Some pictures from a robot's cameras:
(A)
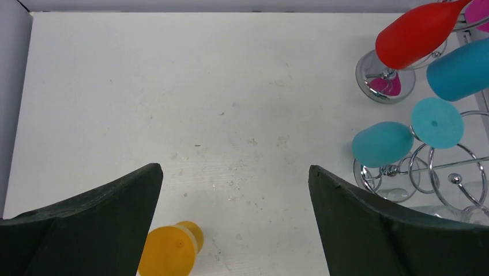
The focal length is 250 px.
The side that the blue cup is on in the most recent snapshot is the right.
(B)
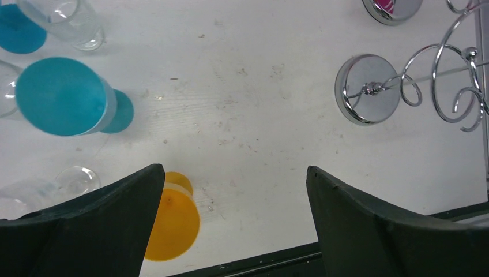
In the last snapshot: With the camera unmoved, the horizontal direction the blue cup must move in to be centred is right.
